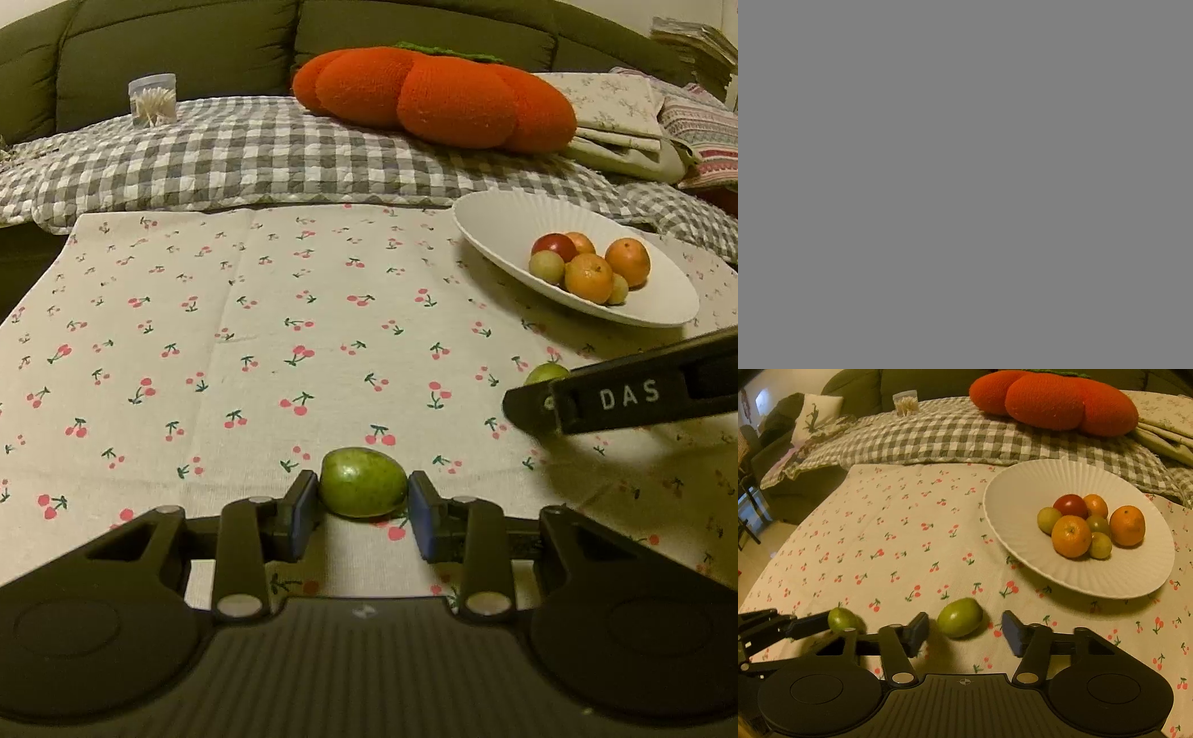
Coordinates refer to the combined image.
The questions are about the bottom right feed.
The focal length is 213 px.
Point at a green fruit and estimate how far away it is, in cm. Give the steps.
Pixel: (960, 617)
Opposite edges: (939, 632), (980, 606)
Span in pixels = √((980 − 939)² + (632 − 606)²) = 49 px
Physical span ≈ 3.5 cm
Distance = focal length × physical span / span in pixels = 213 × 3.5 / 49 = 15.2 cm
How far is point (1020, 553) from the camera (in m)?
0.152
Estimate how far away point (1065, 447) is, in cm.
27.4
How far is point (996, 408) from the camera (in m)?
0.290
